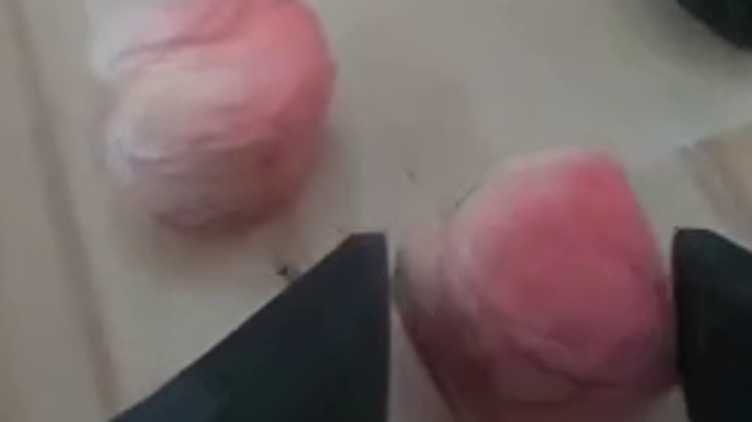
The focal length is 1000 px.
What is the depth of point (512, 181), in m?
0.109
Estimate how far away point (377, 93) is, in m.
0.137
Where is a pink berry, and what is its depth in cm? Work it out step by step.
Location: (542, 292)
Endpoints: (421, 365), (659, 246)
Apparent span = √((659 - 421)² + (365 - 246)²) = 266 px
Physical span ≈ 2.9 cm
Depth = focal length × physical span / apparent span = 1000 × 2.9 / 266 = 10.9 cm
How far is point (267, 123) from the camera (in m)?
0.112
